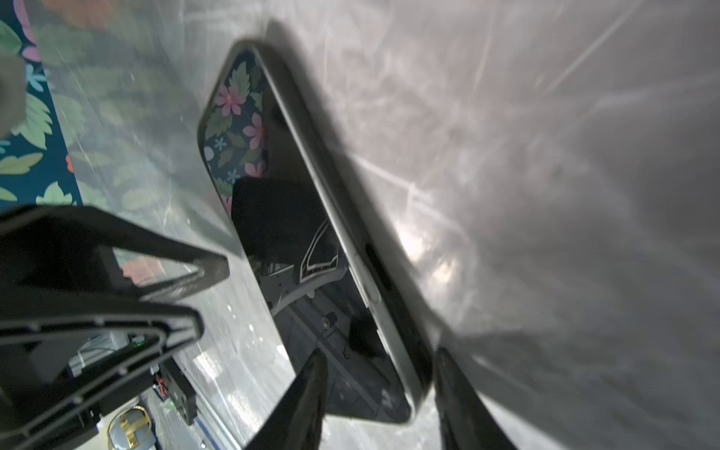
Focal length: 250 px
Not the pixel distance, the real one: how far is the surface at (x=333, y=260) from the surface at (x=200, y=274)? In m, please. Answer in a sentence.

A string stretched from the surface at (x=333, y=260) to the surface at (x=200, y=274) would measure 0.105 m.

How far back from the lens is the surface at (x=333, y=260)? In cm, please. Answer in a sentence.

The surface at (x=333, y=260) has a depth from the camera of 10.1 cm.

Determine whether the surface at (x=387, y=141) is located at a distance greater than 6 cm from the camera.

yes

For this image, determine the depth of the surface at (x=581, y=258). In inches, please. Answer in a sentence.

From the viewpoint of this photo, the surface at (x=581, y=258) is 2.6 in away.

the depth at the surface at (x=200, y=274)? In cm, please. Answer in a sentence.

The surface at (x=200, y=274) is at a depth of 15.3 cm.

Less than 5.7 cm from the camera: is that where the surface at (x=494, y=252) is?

no

